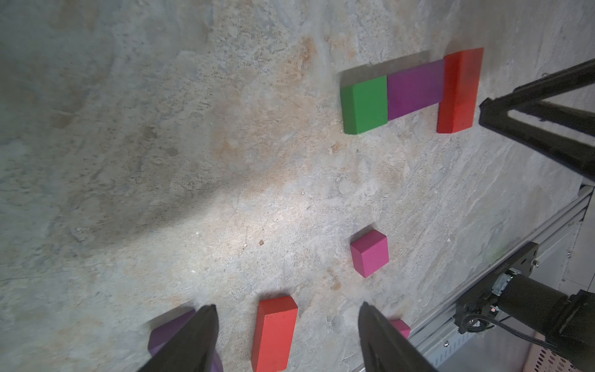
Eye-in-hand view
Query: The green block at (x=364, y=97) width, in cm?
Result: 3.2 cm
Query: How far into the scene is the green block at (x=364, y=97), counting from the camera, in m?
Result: 0.136 m
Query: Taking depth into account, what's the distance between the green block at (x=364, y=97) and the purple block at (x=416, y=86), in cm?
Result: 4.7 cm
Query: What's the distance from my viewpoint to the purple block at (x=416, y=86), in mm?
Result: 151 mm
